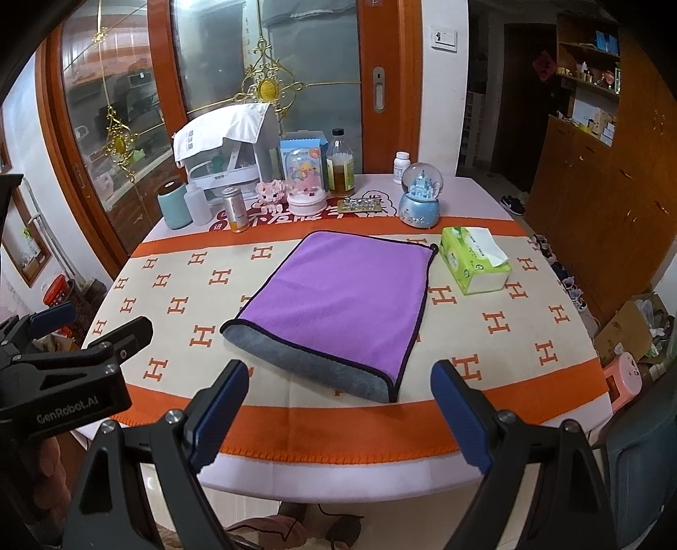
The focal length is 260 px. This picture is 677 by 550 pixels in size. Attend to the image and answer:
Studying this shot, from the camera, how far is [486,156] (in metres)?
2.669

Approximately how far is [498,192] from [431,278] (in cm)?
268.3

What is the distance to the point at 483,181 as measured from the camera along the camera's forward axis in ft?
8.341

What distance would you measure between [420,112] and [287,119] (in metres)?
0.445

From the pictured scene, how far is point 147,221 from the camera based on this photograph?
3.262ft

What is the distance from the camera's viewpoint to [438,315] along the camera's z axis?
1.383ft

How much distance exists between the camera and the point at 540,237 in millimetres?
1648

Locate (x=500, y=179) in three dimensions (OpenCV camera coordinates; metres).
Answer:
(2.061, -1.427, 2.630)

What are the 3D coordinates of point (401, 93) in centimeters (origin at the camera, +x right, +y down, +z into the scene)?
(19.8, -63.2, 63.4)

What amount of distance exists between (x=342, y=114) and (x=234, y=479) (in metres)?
0.965

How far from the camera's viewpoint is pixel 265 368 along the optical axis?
37.2cm

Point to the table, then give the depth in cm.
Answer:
(295, 427), 30.9 cm

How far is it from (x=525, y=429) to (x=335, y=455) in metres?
0.277

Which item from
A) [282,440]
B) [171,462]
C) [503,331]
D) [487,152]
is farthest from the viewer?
[487,152]

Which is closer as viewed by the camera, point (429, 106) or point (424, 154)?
point (429, 106)

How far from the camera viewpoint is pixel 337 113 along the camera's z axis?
712mm

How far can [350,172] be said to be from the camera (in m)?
0.664

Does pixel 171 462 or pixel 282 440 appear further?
pixel 282 440
